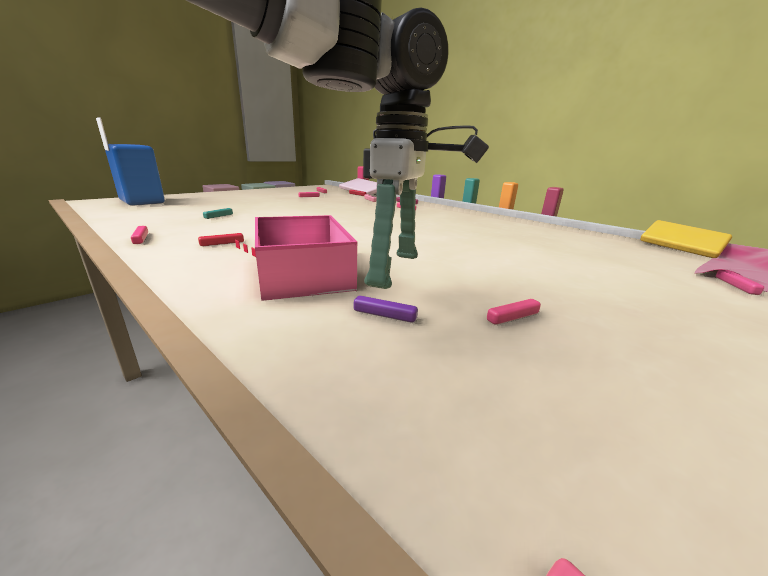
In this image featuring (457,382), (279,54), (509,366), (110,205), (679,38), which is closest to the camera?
(279,54)

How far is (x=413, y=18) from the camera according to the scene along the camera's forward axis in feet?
1.058

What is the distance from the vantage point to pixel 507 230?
1.065 metres

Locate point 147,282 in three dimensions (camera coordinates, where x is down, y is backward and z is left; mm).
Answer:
(-10, -564, 416)

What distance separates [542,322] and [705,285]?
18.62 inches

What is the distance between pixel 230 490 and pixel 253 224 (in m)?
0.840

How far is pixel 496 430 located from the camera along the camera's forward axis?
0.984 feet

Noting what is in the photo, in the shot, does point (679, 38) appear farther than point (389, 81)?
Yes

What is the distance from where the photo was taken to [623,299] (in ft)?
1.937

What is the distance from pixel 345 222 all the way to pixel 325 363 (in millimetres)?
753

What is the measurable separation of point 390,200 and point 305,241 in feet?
1.280

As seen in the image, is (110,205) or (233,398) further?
(110,205)

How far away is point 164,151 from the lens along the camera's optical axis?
2264 mm

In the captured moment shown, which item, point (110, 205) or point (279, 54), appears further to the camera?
point (110, 205)

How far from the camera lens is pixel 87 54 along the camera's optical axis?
1860 mm

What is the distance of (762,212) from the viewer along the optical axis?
48.45 inches

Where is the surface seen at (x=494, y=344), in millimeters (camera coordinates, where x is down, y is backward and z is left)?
(76, -433, -149)

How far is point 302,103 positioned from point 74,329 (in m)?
2.363

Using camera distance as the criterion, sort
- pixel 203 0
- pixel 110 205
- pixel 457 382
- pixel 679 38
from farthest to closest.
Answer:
pixel 679 38
pixel 110 205
pixel 457 382
pixel 203 0

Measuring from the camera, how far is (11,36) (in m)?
1.650

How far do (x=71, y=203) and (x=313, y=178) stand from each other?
6.763 feet

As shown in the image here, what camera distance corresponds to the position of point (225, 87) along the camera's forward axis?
2420 mm

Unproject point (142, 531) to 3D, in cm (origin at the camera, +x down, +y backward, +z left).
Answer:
(68.3, -89.9, 67.7)
